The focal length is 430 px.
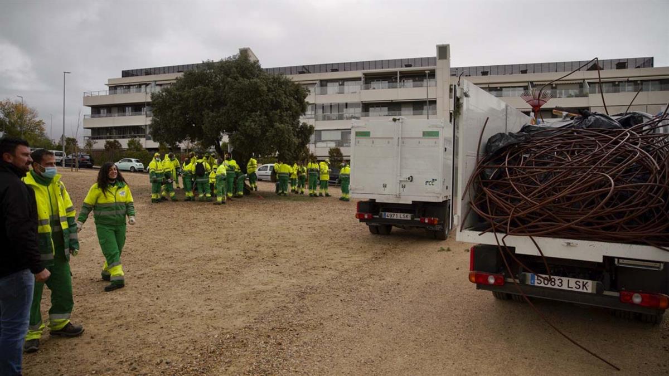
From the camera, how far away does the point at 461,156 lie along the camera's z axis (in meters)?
4.57

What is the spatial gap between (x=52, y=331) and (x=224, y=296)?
6.52ft

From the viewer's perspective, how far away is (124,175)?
2917cm

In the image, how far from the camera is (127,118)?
55.3 metres

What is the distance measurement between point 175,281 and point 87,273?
1.57 meters

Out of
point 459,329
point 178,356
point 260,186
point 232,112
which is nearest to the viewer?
point 178,356

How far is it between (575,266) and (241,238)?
736 cm

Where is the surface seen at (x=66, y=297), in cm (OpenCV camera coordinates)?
(-272, 112, 436)

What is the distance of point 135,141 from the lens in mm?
47562

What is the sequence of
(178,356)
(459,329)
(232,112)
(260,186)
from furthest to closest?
(260,186), (232,112), (459,329), (178,356)

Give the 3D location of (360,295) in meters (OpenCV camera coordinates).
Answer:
(0.36, 1.48, 5.91)

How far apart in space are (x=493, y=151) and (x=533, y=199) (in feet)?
2.75

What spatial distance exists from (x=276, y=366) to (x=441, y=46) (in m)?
39.6

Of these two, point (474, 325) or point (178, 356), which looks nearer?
point (178, 356)

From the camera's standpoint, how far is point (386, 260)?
8.22 metres

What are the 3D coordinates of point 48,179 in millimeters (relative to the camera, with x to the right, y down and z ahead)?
(-2785, -87, 4172)

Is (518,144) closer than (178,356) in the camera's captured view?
No

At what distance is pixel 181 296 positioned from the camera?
18.8 ft

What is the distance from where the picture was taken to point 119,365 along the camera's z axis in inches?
149

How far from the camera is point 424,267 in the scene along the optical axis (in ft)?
24.9

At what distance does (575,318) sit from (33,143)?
50.9 m

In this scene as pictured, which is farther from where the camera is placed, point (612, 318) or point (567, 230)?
point (612, 318)

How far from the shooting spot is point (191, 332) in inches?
177
